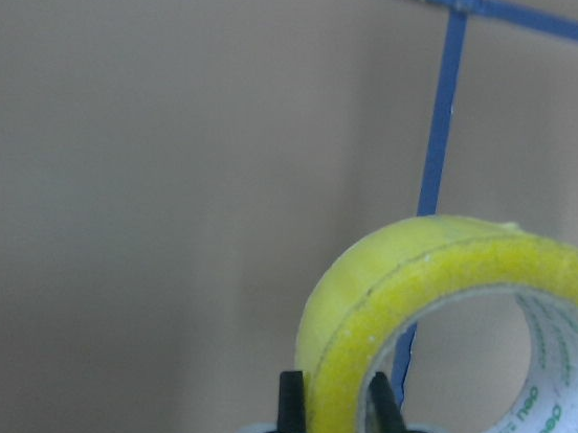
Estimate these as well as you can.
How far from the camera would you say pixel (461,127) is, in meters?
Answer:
0.226 meters.
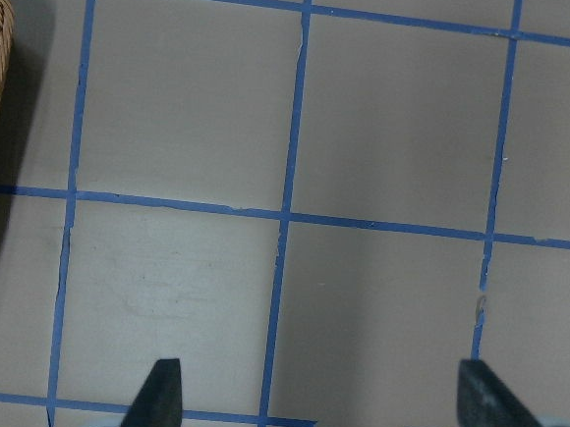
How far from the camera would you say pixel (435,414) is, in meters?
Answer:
0.544 meters.
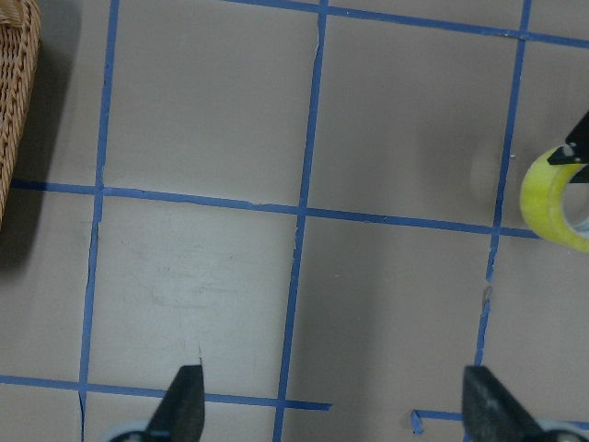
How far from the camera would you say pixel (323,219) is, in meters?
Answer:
0.518 meters.
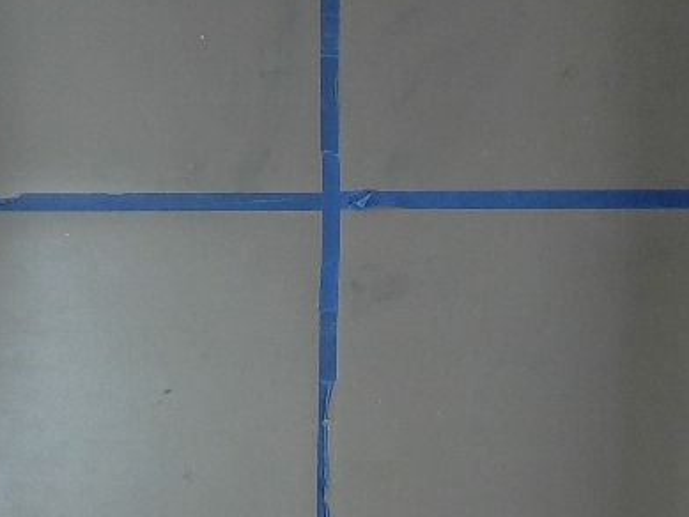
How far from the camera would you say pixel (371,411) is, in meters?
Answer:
0.474 meters.
